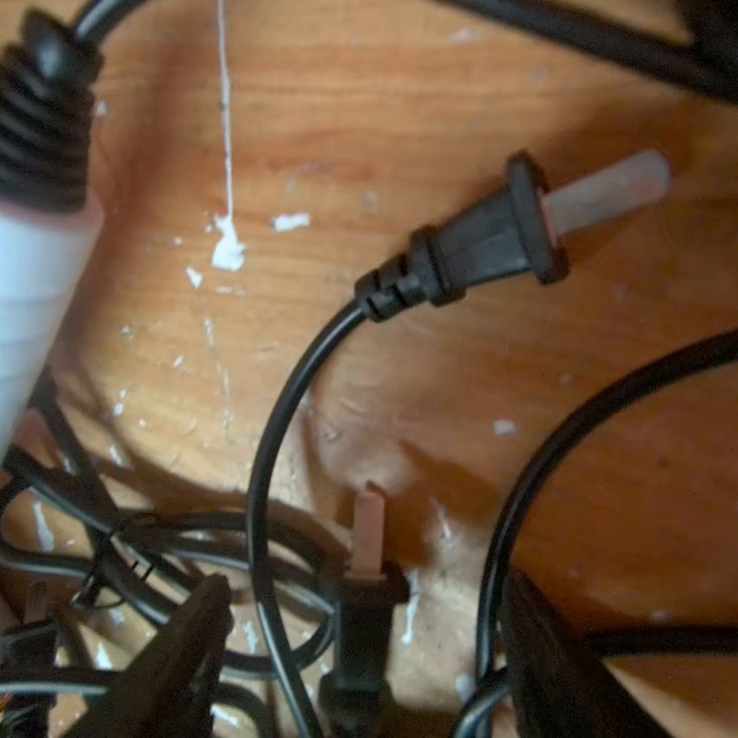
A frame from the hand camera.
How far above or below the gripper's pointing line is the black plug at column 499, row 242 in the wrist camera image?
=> up by 2.8 in
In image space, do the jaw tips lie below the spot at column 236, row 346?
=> yes
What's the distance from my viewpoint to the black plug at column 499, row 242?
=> 3.0 in
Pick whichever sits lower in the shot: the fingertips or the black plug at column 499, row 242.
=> the fingertips
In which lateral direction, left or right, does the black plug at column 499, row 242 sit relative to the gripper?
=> right
